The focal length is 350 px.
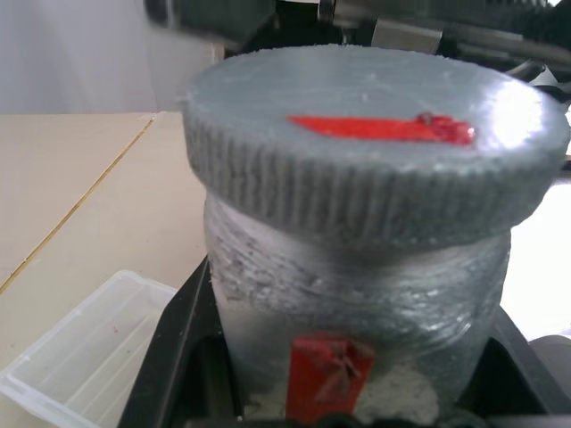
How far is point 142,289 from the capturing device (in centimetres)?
26.2

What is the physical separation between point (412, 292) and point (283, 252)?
2.2 centimetres

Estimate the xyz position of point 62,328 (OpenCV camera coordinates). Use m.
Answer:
(-0.147, 0.074, 0.225)

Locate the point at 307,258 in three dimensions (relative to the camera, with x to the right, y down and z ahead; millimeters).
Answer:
(3, 7, 57)

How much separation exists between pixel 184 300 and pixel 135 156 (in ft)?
1.56

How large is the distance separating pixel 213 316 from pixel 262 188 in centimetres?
2.9

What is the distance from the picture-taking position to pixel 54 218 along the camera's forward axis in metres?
0.37

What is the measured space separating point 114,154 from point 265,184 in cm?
51.6

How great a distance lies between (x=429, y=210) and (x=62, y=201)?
0.45 metres

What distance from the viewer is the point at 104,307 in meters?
0.25

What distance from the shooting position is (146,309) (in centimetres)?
26.1

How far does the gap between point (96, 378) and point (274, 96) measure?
237 mm

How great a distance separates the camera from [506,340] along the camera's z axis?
6.4 centimetres

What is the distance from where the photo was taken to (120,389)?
8.52 inches

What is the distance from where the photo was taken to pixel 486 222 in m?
0.05

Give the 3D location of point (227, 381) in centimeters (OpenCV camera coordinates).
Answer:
(-1.0, 2.9, 6.2)

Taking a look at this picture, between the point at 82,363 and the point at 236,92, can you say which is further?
the point at 82,363

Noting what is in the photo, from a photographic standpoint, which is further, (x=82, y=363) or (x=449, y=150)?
(x=82, y=363)

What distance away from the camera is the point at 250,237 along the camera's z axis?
0.06 metres

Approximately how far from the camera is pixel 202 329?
0.207 ft
